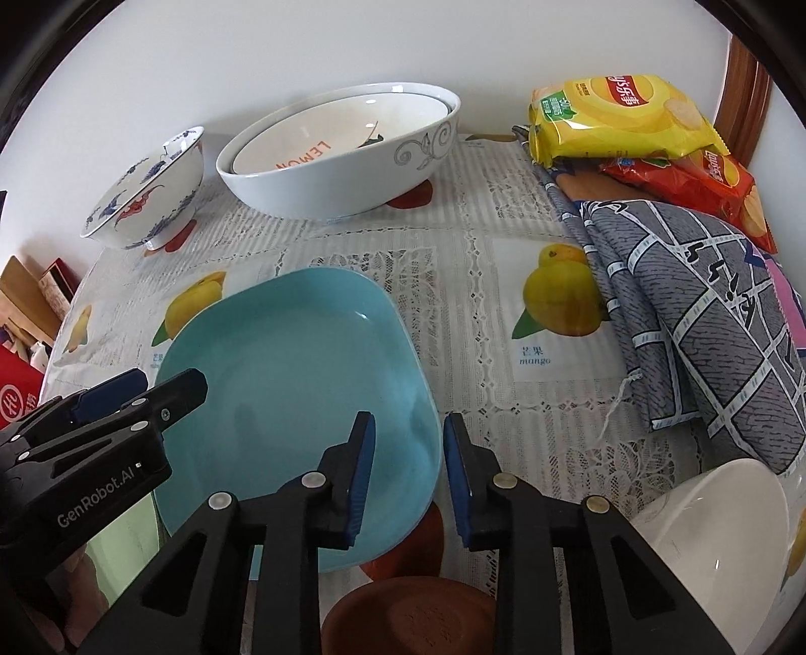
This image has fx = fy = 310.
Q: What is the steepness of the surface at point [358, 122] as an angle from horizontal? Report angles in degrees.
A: 59
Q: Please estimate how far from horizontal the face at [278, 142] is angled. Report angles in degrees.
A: 58
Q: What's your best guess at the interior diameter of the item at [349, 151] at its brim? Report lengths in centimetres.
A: 18.7
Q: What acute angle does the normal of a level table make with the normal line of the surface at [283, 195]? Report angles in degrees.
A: 71
